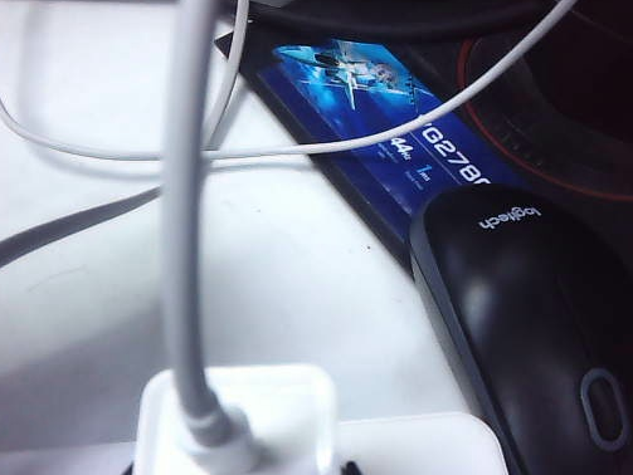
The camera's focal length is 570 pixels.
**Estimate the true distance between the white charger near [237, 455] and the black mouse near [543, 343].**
Estimated: 3.9 in.

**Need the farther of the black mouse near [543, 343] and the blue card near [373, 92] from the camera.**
Probably the blue card.

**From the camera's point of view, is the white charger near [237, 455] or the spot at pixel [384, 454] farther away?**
That would be the spot at pixel [384, 454].

